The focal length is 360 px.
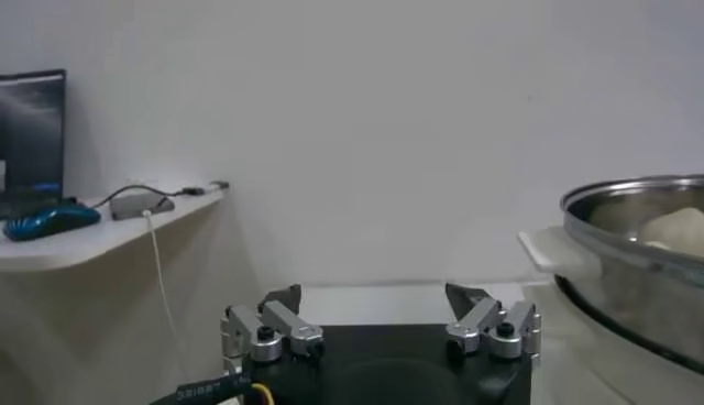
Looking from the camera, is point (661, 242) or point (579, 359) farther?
point (661, 242)

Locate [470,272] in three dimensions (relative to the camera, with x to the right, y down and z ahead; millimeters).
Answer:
(219, 118, 671)

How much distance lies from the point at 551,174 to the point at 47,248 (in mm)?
714

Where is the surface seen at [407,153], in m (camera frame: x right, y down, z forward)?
(0.097, -0.096, 0.638)

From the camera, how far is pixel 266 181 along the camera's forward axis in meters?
0.688

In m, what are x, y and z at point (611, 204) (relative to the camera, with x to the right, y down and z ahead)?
(0.285, -0.005, 0.396)

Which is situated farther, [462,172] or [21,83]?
[21,83]

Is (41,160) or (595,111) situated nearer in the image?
(595,111)

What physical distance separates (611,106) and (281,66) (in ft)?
1.801

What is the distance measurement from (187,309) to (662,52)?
969 millimetres

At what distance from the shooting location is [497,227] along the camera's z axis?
2.116 feet

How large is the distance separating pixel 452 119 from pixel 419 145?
7.0 centimetres

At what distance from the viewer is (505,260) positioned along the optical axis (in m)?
0.656

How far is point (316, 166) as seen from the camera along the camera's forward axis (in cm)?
66.7

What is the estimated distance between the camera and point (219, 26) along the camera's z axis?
0.635 m

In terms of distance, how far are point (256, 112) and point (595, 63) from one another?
565 millimetres

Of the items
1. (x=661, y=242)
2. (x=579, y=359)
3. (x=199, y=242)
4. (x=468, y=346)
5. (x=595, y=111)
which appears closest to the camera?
(x=468, y=346)

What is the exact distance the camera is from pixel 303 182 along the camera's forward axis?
0.678m

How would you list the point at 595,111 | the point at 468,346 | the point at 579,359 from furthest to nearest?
the point at 595,111
the point at 579,359
the point at 468,346

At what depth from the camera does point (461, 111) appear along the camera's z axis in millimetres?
609

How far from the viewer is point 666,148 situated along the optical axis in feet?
1.896

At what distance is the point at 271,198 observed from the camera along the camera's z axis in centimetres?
69.4

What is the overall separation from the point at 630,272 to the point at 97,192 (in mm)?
880
